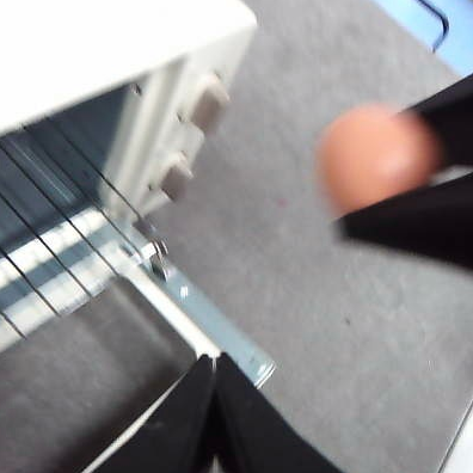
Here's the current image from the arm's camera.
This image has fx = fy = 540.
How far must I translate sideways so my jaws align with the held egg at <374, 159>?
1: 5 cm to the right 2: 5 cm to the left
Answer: 1
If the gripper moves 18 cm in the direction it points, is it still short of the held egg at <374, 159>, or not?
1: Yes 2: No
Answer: 2
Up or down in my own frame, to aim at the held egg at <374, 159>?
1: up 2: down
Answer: 1
